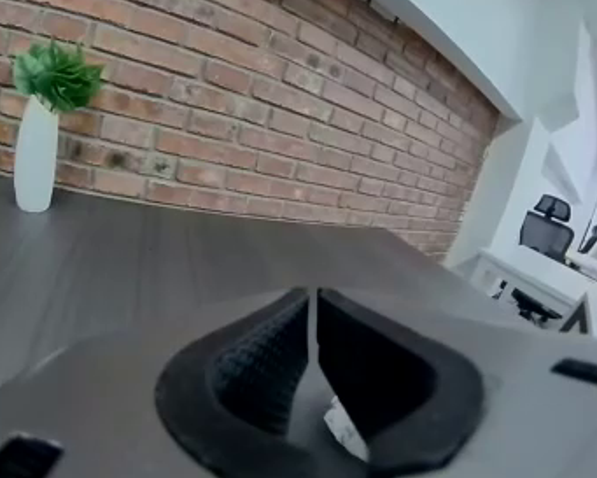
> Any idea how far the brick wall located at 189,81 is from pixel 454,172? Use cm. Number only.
113.5
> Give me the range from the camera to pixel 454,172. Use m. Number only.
1.079
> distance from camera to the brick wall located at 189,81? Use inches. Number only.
18.7
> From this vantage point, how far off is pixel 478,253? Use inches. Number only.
46.3
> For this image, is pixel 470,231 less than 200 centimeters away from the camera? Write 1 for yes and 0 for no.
1
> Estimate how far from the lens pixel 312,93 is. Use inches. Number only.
24.0
